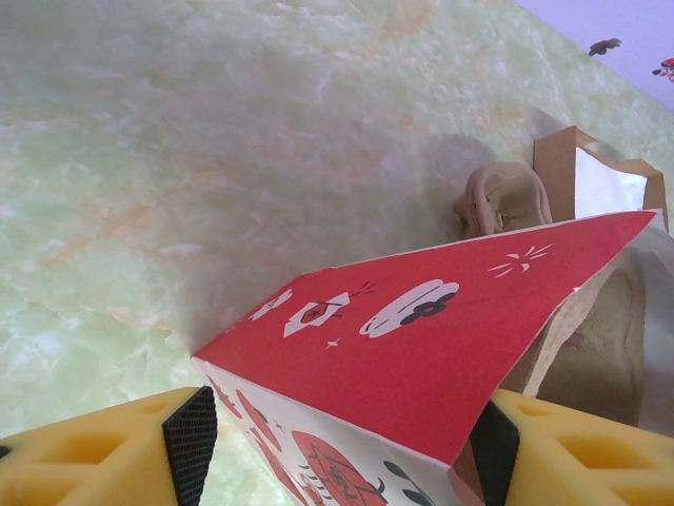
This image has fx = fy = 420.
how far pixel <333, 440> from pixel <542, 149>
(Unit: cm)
52.6 centimetres
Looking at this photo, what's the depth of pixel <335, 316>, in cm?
17.7 centimetres
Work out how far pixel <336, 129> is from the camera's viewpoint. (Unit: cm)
39.6 centimetres
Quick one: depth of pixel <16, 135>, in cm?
27.1 centimetres
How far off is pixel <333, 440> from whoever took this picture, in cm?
11.7 centimetres
